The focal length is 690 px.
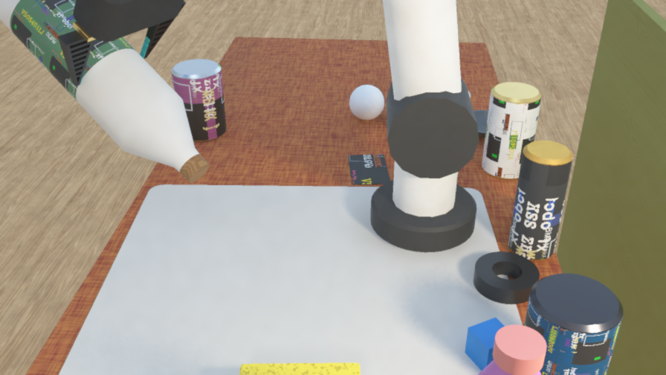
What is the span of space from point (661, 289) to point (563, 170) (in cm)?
47.5

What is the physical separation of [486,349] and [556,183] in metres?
0.21

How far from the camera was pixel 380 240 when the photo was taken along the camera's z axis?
2.726 ft

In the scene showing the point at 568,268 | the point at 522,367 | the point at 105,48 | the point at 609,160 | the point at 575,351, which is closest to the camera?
the point at 522,367

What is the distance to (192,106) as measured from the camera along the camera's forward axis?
102.4 cm

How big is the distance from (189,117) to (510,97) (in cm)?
46.7

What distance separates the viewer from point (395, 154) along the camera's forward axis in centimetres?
75.5

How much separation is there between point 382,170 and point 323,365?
0.42m

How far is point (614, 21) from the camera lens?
135.7cm

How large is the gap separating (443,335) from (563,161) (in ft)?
0.74

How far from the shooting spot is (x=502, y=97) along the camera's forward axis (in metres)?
0.91

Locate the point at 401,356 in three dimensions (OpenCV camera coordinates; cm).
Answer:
(6.6, 16.3, 66.5)

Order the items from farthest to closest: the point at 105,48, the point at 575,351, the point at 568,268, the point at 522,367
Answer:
the point at 568,268 → the point at 105,48 → the point at 575,351 → the point at 522,367

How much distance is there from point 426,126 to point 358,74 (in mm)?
589

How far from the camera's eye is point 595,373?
0.57 meters

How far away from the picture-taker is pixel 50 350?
2.214ft

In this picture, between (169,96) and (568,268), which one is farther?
(568,268)

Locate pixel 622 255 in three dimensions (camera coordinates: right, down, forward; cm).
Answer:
(53.0, 12.4, 126.0)

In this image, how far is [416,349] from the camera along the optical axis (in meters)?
0.67

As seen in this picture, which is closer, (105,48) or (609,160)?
(105,48)

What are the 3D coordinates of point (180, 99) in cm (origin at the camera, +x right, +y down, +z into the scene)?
(-17.2, -10.0, 78.0)

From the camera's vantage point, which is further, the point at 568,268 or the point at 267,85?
the point at 568,268

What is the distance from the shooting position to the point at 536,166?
0.74 m
